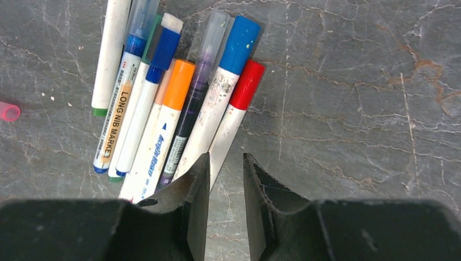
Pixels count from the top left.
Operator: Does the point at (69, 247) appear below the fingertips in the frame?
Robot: Yes.
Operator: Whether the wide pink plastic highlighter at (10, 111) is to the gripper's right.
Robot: No.
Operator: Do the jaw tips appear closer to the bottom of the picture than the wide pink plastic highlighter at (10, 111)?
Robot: Yes.
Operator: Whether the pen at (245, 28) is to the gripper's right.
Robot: Yes.
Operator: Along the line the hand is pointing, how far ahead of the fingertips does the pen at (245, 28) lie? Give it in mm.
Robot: 49 mm ahead.
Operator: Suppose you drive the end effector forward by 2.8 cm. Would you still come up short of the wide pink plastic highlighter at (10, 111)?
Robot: Yes.
